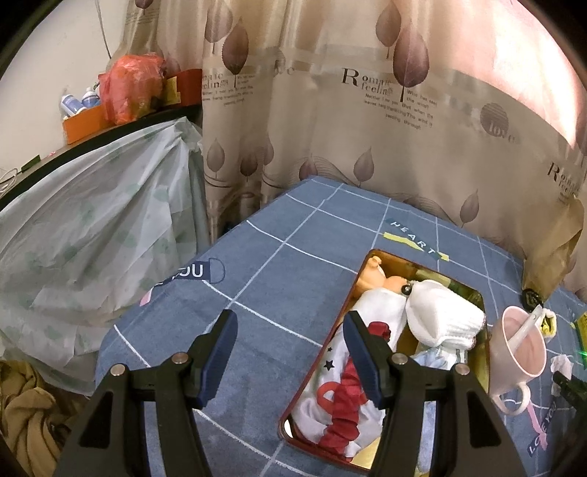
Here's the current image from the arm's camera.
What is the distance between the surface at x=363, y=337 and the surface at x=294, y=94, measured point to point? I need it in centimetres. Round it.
Somewhere around 52cm.
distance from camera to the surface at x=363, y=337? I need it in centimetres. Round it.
Looks like 9cm.
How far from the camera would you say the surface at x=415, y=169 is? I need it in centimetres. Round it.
Estimated at 42cm.
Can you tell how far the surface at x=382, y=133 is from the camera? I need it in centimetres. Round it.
I'd estimate 41cm.
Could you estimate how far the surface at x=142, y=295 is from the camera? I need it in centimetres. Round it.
The camera is 57cm from the surface at x=142, y=295.
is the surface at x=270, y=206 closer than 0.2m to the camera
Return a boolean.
False
